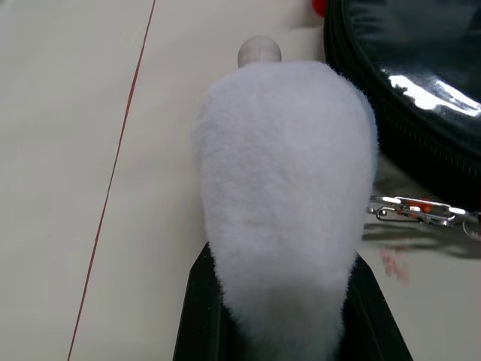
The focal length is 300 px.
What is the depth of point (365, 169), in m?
0.063
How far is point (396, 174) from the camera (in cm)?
11.4
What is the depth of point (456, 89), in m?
0.102
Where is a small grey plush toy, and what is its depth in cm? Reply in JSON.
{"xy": [284, 137], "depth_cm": 5.8}
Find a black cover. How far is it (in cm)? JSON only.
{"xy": [381, 341], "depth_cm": 5.6}
